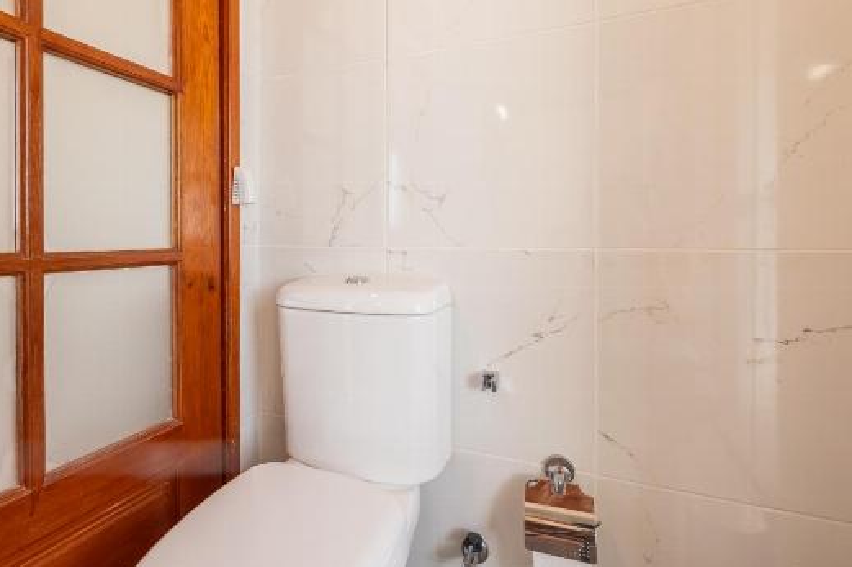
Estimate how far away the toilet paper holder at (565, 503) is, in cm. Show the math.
Opposite edges: (561, 454), (561, 558)
Real size ≈ 17.7 cm
Apparent size = 558 − 454 = 104 px
Focal length ≈ 510 px
Depth = focal length × real size / apparent size = 510 × 17.7 / 104 = 86.8 cm
